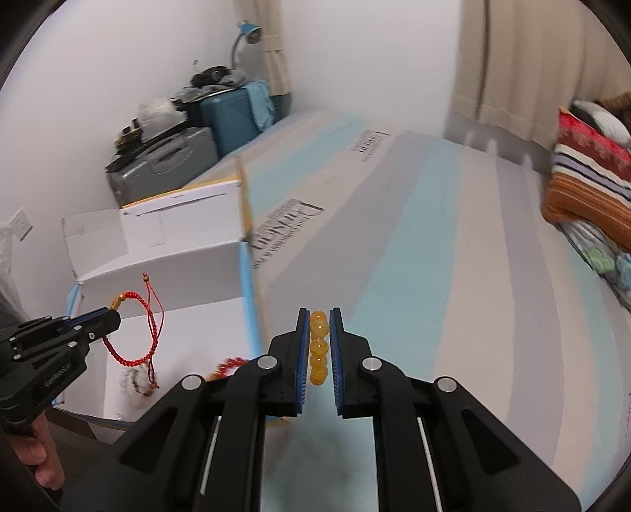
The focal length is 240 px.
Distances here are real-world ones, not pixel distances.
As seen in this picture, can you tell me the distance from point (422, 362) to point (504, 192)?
2.341ft

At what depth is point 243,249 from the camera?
0.32m

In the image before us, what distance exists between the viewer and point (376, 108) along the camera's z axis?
0.98 meters

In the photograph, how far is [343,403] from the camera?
62 mm

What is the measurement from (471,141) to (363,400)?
3.963ft

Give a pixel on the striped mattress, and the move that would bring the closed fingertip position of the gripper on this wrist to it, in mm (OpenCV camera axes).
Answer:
(454, 275), offset (260, 0, 304)

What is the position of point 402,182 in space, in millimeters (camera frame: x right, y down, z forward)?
(243, -227, 686)

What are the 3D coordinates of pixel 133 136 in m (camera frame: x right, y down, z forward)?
(-0.715, -0.457, 0.625)

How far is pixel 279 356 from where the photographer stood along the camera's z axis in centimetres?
8.1

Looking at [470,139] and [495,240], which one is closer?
[495,240]

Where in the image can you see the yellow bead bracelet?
[318,347]

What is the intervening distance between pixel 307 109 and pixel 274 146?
0.47 m

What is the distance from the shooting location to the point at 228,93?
83.0cm

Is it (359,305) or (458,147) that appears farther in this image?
(458,147)

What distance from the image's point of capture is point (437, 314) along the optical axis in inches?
14.66

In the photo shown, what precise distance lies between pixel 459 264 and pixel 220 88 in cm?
113.8

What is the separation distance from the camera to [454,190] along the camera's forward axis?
656 millimetres

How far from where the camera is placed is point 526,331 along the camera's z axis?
324 mm

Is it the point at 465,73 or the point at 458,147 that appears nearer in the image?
the point at 465,73
